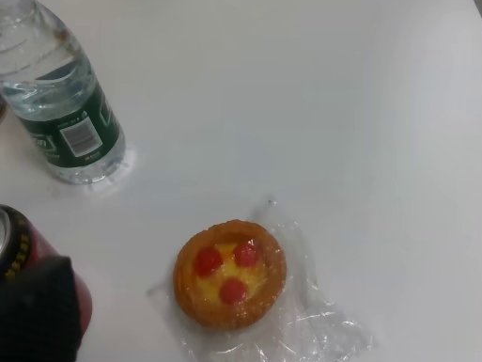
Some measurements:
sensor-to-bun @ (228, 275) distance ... 37.2 cm.
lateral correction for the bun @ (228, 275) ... Left.
